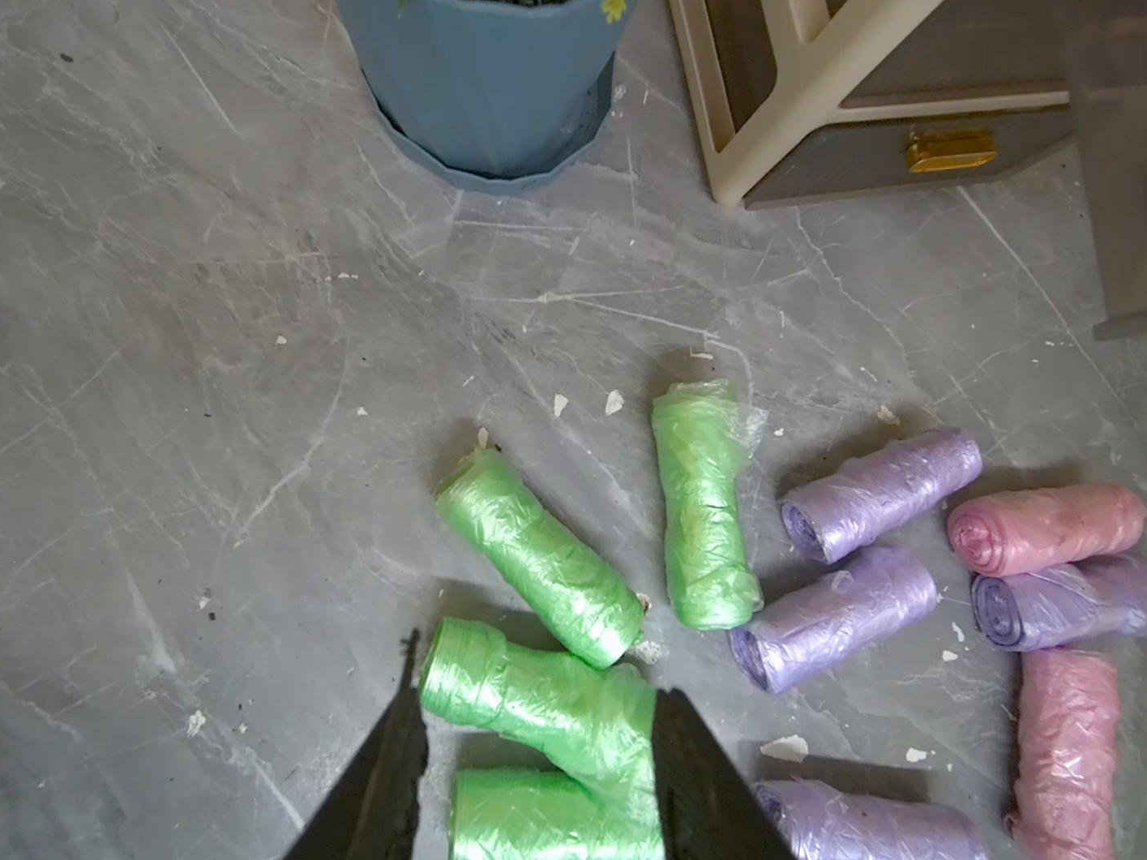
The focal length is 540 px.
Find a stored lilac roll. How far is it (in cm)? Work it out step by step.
Location: (881, 489)
Edges: (792, 538), (973, 439)
Size in pixels = sqrt((973 - 792)**2 + (538 - 439)**2) = 206 px
Physical size ~ 10.4 cm
Depth = focal length * physical size / size in pixels = 540 * 10.4 / 206 = 27.3 cm
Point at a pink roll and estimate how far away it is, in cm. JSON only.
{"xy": [1016, 533], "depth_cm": 28.1}
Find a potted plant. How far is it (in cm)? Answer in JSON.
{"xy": [487, 27], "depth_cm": 17.1}
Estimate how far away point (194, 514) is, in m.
0.246
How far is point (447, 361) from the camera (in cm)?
27.5
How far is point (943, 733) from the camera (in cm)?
29.7
